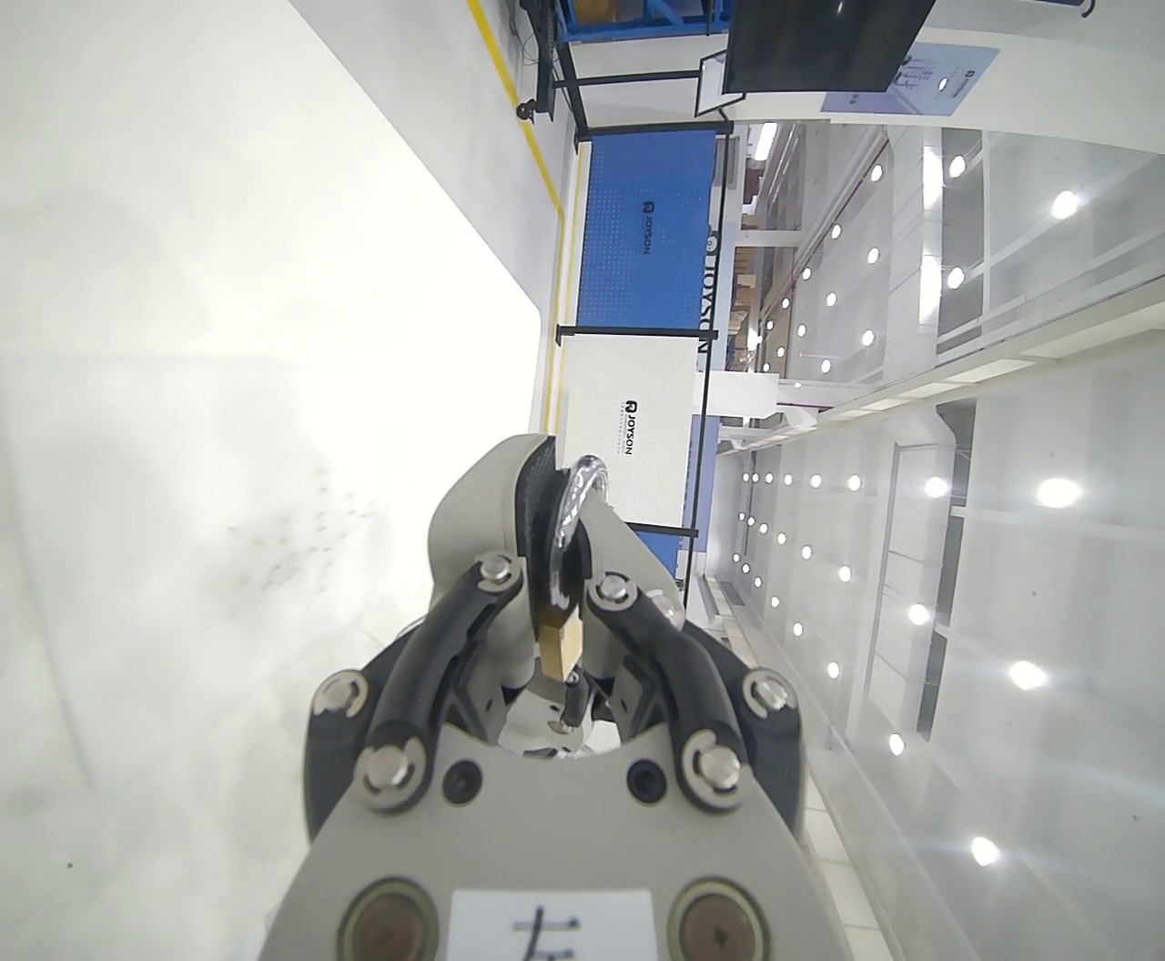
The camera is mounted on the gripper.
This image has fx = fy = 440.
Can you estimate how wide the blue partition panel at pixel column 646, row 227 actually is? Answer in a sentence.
In reality, the blue partition panel at pixel column 646, row 227 is 89.1 centimeters wide.
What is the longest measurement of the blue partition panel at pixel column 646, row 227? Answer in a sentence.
The longest side of the blue partition panel at pixel column 646, row 227 is approximately 141.2 centimeters.
